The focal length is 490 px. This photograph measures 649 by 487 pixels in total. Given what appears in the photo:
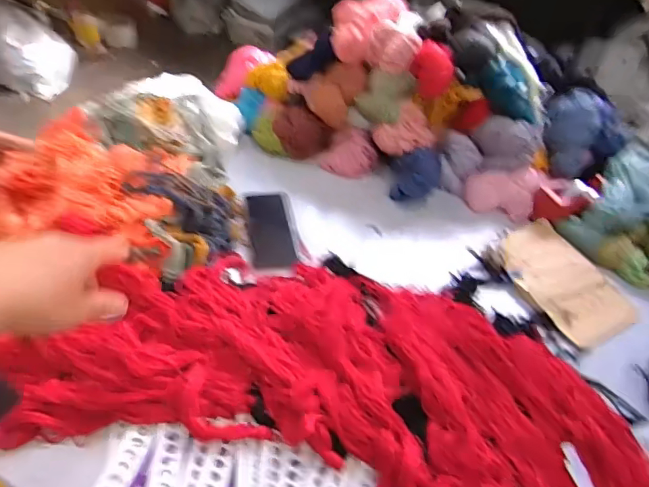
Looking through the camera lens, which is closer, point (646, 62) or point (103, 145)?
point (103, 145)

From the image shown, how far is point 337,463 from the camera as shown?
0.530 meters

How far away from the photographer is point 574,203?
0.863 meters

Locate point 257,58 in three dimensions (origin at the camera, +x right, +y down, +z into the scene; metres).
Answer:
(-0.147, -0.405, 1.079)

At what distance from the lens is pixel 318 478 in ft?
1.723

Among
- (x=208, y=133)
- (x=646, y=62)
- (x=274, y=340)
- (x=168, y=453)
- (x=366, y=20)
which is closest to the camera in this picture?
(x=168, y=453)

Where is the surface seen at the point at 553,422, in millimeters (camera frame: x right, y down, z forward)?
(267, 208, 571)

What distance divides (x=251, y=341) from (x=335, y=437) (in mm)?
148

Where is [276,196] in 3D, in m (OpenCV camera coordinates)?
(-0.084, -0.082, 0.858)

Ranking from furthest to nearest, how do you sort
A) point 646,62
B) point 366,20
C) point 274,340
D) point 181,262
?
1. point 646,62
2. point 366,20
3. point 181,262
4. point 274,340

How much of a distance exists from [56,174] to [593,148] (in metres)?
0.926

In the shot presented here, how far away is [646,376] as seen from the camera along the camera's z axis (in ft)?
2.221

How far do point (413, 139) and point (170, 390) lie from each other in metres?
0.592

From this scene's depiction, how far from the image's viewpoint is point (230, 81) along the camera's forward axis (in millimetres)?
1091

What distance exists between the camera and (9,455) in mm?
512

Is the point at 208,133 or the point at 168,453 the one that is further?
the point at 208,133

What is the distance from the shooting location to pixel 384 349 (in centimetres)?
63.1

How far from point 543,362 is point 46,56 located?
8.127ft

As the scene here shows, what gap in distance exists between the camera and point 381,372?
0.605m

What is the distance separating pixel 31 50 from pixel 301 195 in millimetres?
2035

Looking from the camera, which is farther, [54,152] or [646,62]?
[646,62]

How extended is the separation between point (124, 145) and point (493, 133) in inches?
24.82

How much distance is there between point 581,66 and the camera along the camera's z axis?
2.477 metres
